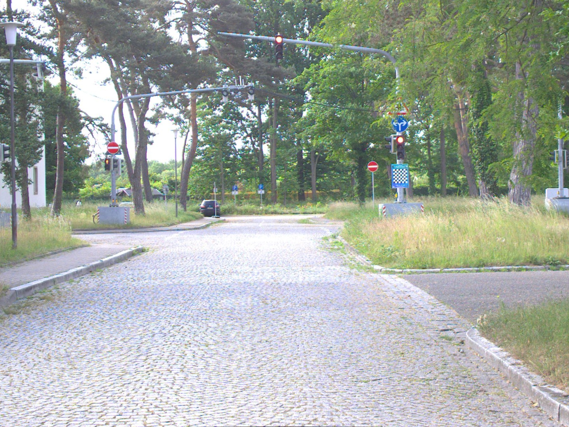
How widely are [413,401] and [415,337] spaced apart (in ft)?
14.0

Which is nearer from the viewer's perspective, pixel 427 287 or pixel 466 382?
pixel 466 382

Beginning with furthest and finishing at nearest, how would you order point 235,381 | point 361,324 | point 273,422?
point 361,324 > point 235,381 > point 273,422

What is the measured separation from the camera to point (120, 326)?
1440 centimetres

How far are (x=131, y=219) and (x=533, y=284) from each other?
138 ft

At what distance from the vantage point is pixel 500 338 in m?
12.3

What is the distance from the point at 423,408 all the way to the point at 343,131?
6619cm

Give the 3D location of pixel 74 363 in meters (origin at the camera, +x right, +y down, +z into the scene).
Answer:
(-1.94, 1.38, 11.28)

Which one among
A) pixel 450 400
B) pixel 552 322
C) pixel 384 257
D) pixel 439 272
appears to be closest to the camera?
pixel 450 400

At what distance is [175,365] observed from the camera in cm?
1092

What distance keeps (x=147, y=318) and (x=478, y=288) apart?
6321 mm

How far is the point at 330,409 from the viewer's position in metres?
8.73

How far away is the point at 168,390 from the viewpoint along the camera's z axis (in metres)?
9.62

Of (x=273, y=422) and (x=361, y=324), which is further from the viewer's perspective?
(x=361, y=324)

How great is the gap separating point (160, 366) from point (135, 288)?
942 cm

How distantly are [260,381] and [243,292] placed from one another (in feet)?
29.1

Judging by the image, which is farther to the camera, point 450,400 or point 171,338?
point 171,338

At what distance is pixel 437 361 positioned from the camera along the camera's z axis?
11.4 meters

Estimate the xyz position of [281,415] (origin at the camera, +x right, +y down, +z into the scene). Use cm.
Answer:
(-2, 139, 845)

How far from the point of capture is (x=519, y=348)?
36.5ft

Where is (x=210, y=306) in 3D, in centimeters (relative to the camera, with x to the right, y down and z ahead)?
(-100, 125, 1647)

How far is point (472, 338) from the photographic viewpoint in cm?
1334

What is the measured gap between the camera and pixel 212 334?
43.5ft
